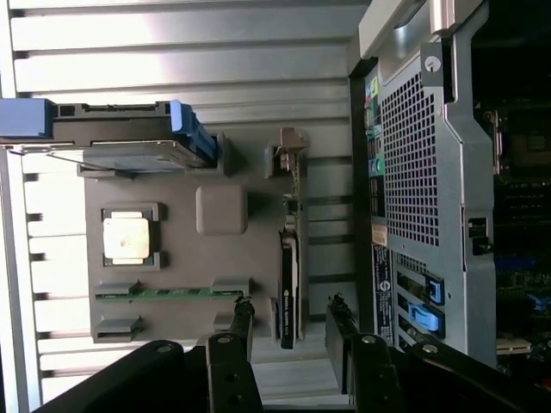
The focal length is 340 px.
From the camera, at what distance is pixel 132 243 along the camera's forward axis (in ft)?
1.038

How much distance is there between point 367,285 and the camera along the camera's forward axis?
1.096ft

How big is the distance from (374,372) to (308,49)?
1.057ft

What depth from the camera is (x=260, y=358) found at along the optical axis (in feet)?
1.132

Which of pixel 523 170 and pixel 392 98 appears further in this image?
pixel 523 170

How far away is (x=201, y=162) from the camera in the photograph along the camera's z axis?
266mm

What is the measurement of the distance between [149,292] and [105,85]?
0.209 metres

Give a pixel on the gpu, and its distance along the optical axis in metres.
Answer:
(289, 284), 0.263 metres

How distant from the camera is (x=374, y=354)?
97 mm

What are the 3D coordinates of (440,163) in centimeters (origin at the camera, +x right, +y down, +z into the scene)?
(9.6, -2.8, 19.6)

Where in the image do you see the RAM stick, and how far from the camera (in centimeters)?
(163, 292), 31.9 centimeters

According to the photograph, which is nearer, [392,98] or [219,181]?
[392,98]

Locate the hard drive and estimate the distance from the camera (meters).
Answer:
(121, 142), 0.183 meters

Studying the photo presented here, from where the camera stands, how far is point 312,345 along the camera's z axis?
346mm

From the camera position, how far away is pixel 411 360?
0.329ft

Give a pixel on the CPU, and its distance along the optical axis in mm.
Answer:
(130, 237), 316 mm

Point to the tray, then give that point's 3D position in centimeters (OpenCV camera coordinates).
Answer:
(186, 258), at (-8.7, 4.8, 33.4)

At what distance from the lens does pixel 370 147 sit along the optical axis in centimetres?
31.6

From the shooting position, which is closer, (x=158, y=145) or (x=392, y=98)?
(x=158, y=145)

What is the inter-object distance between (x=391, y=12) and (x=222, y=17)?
0.185 m

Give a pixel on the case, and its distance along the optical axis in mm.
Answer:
(422, 172), 223 mm

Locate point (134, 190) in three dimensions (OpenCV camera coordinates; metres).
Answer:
(-0.137, -0.019, 0.330)

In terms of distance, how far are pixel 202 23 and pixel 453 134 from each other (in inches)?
10.60
